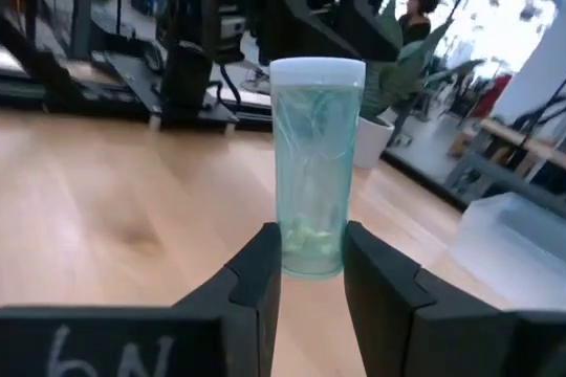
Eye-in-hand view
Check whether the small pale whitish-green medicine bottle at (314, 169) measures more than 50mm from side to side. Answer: no
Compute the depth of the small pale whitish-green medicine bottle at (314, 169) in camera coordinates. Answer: That's 3.8in.
